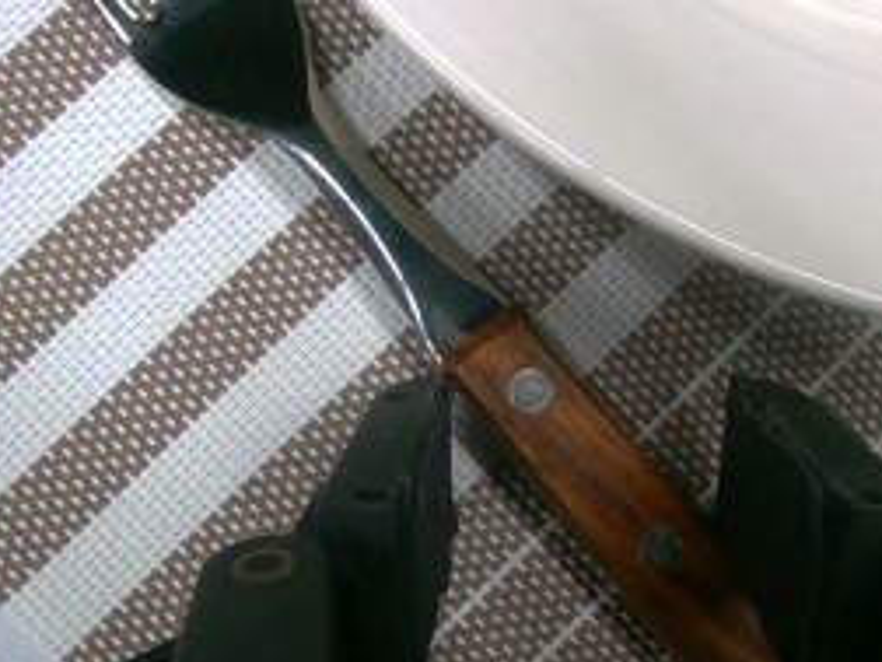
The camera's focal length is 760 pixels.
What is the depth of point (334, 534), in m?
0.068
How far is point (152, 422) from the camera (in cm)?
10.9
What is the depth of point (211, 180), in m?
0.110
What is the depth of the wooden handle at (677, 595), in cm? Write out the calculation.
Actual size ~ 1.2 cm
Edges: (645, 622), (720, 560)
Size in pixels = sqrt((720 - 645)**2 + (622 - 560)**2) = 97 px
Distance from the camera = focal length * actual size / size in pixels = 760 * 1.2 / 97 = 9.4 cm
